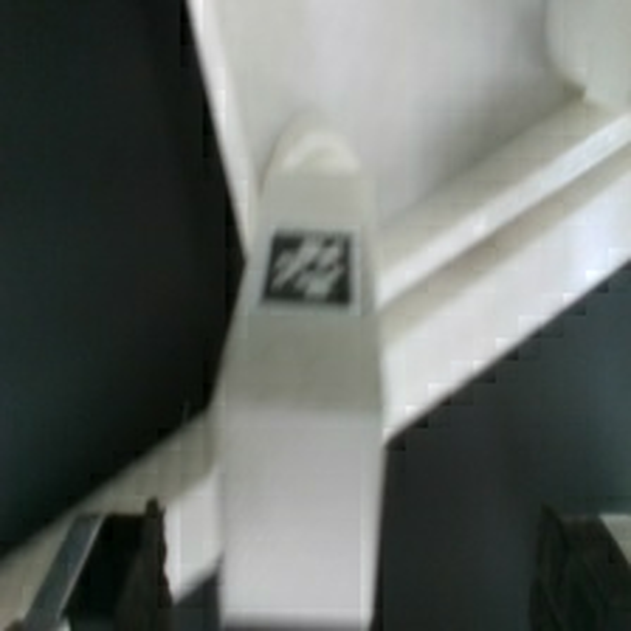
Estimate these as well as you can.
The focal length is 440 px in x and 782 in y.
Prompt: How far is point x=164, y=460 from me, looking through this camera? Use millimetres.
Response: 180 mm

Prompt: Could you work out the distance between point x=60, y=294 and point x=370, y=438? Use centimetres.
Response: 14 cm

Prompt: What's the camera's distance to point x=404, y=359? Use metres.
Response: 0.16 m

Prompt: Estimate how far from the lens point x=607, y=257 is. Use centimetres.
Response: 17 cm

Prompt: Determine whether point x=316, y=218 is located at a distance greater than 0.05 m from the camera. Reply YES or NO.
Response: YES

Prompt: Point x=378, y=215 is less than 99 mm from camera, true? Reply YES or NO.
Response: NO

